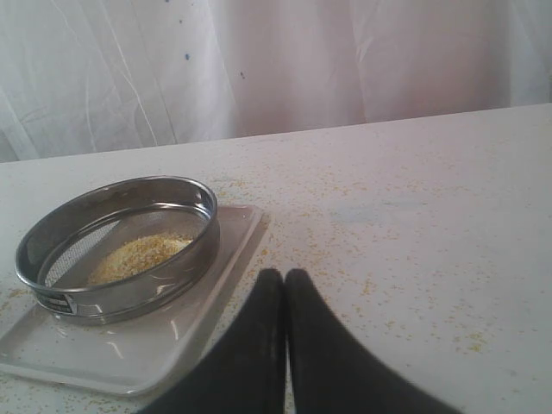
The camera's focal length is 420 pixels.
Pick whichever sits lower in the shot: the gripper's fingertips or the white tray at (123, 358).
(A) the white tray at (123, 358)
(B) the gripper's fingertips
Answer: (A)
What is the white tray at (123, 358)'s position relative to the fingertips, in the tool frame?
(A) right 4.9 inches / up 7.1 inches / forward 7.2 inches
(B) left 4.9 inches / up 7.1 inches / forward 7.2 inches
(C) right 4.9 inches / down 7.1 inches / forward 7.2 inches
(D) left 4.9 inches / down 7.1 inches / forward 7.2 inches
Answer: (D)
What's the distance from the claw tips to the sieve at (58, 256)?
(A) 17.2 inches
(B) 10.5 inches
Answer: (A)
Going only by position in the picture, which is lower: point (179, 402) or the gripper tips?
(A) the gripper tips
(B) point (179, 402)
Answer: (B)
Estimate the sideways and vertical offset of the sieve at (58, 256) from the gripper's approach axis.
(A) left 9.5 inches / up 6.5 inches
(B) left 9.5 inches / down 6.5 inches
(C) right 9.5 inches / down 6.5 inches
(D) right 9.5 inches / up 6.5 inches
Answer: (B)
